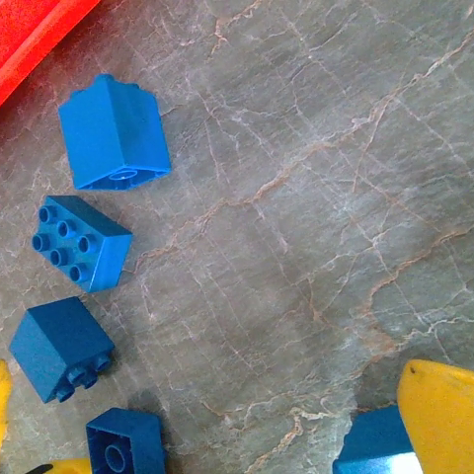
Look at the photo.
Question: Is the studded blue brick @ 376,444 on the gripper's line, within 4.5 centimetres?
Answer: No.

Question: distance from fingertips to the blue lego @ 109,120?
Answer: Approximately 10.9 centimetres.

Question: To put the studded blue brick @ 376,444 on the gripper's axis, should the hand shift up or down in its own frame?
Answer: Down.

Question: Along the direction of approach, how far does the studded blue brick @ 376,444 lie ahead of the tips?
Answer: Approximately 0.8 centimetres.

